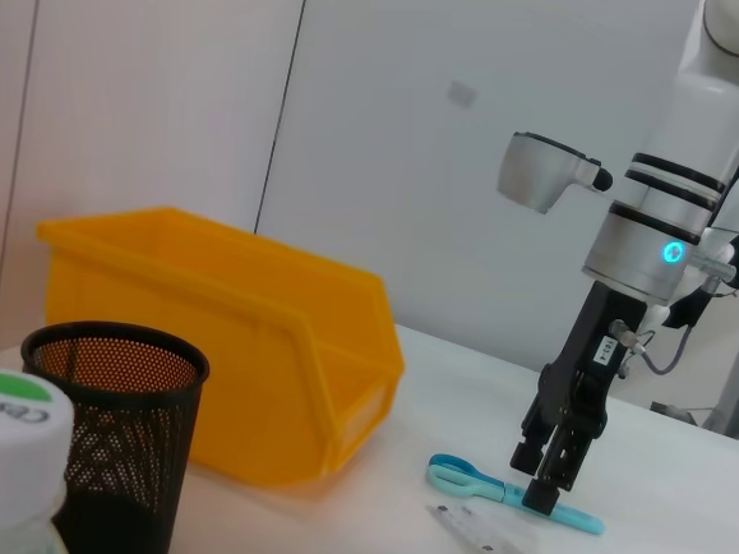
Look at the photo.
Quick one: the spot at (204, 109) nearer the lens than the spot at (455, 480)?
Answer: No.
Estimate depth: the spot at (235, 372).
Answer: 455 millimeters.
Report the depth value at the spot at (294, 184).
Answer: 914 millimeters.
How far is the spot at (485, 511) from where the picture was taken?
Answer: 527 millimeters.
